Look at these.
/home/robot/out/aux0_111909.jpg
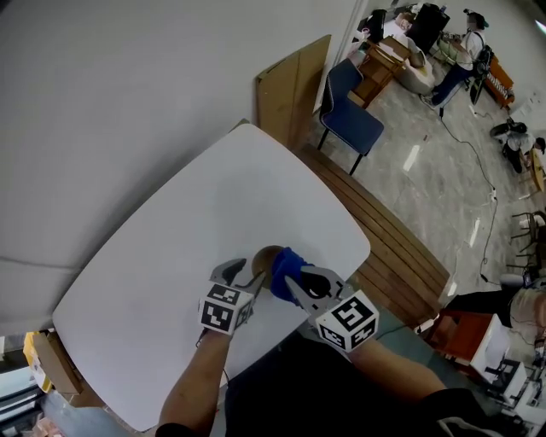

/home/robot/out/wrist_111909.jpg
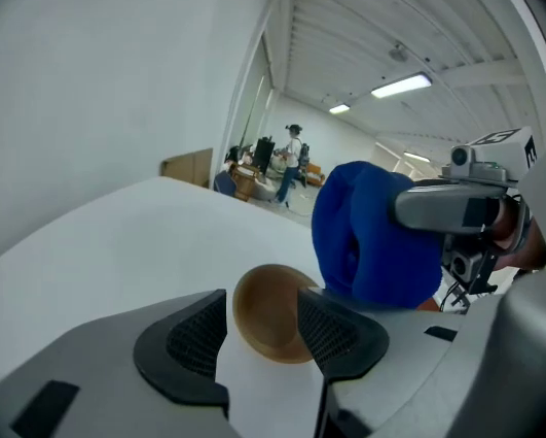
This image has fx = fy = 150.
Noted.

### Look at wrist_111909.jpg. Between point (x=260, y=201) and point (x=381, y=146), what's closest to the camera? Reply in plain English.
For point (x=260, y=201) versus point (x=381, y=146), closer to the camera is point (x=260, y=201).

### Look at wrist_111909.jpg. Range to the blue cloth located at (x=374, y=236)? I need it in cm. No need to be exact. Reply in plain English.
From the lens, the blue cloth located at (x=374, y=236) is about 9 cm away.

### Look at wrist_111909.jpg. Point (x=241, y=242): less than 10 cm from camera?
no

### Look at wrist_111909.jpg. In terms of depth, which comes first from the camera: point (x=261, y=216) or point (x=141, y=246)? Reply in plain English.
For point (x=261, y=216) versus point (x=141, y=246), closer to the camera is point (x=141, y=246).

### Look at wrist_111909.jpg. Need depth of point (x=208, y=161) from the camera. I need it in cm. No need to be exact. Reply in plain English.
Point (x=208, y=161) has a depth from the camera of 114 cm.

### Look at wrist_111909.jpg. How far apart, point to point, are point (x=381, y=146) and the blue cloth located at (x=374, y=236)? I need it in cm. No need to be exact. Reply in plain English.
Taking depth into account, point (x=381, y=146) and the blue cloth located at (x=374, y=236) are 650 cm apart.

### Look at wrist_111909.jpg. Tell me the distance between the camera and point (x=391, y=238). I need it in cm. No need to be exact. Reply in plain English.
As far as I can tell, point (x=391, y=238) is 9 cm from the camera.

